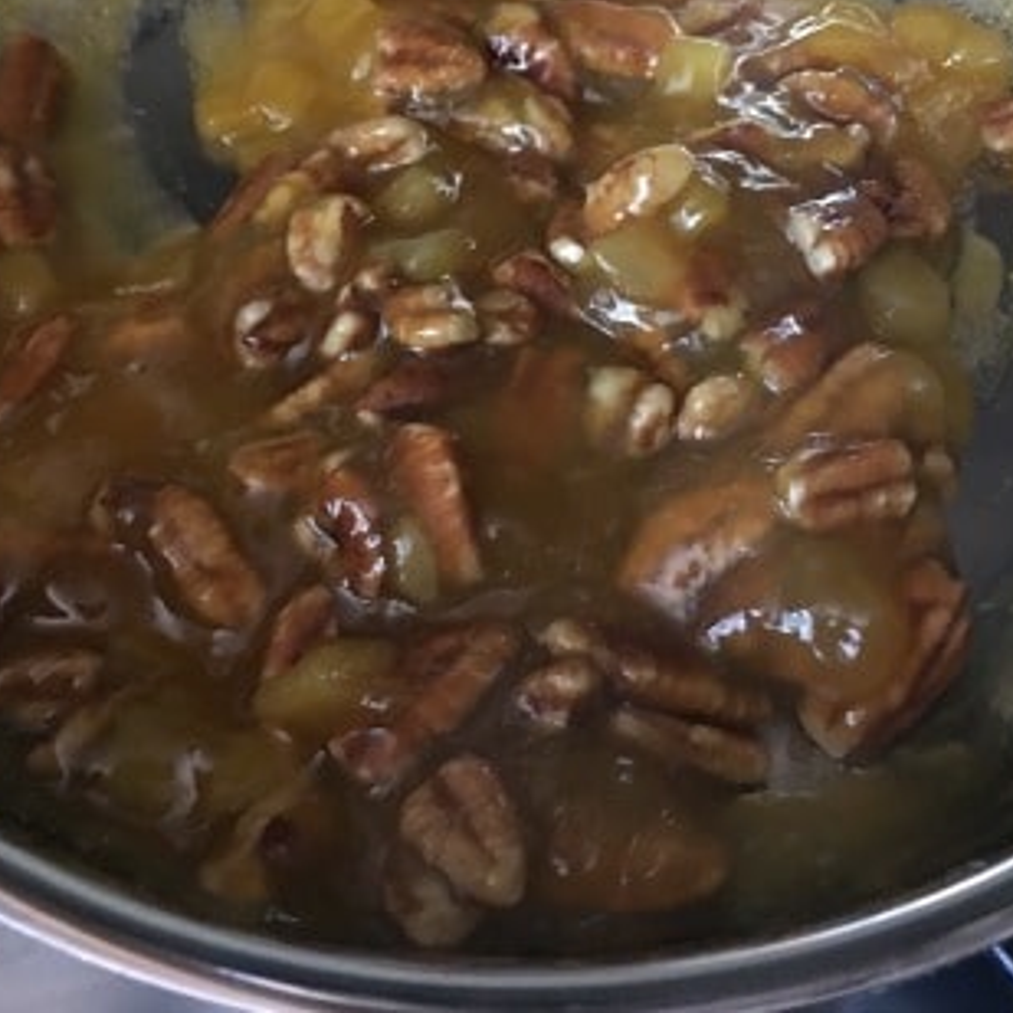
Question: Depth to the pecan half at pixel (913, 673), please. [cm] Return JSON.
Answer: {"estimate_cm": 51.3}

